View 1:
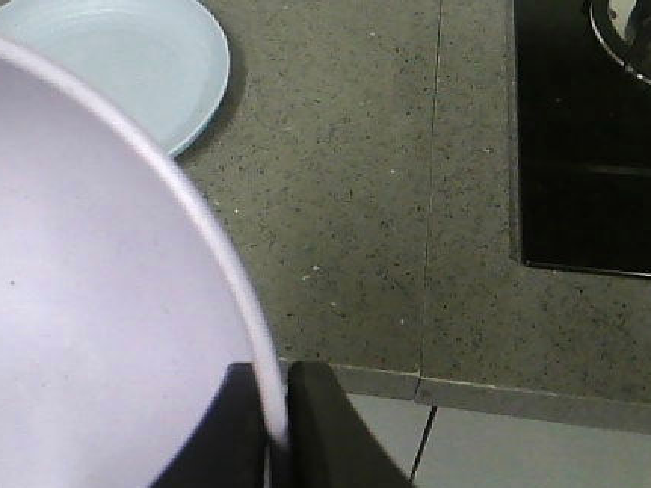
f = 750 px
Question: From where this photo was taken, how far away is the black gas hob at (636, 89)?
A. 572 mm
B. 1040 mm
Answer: A

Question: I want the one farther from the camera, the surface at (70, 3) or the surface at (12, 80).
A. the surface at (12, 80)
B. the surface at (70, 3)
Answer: B

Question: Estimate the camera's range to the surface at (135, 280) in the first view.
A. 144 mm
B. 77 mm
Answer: A

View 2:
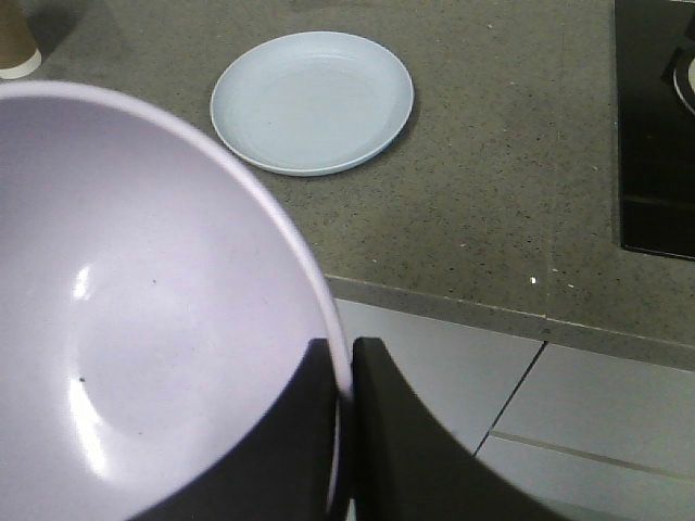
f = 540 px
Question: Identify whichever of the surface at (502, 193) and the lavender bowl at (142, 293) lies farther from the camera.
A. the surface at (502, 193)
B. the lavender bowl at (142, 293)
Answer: A

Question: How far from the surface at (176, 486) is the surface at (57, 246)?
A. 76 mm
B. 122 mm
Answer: A

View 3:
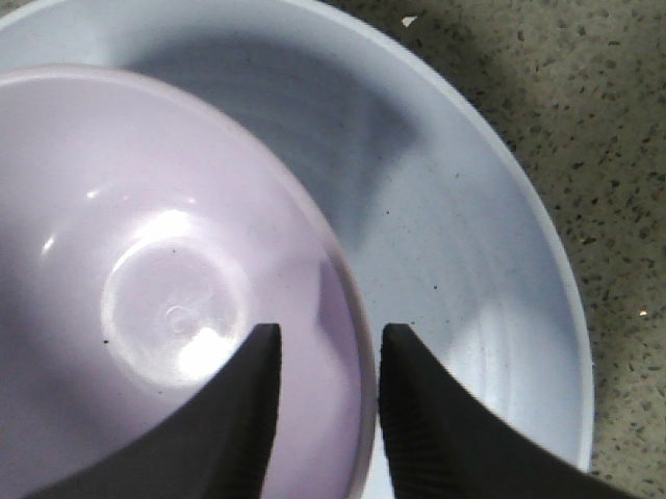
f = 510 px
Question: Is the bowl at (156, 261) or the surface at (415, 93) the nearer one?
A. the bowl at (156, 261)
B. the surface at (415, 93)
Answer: B

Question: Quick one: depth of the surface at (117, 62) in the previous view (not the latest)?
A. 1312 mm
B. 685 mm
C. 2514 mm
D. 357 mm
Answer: B

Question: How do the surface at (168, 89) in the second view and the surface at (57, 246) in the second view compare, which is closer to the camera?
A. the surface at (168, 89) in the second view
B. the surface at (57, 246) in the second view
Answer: B

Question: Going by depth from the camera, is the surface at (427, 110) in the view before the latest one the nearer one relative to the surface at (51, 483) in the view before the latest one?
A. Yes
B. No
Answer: B

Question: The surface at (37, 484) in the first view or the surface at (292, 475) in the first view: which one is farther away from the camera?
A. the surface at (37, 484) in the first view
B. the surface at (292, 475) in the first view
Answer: A

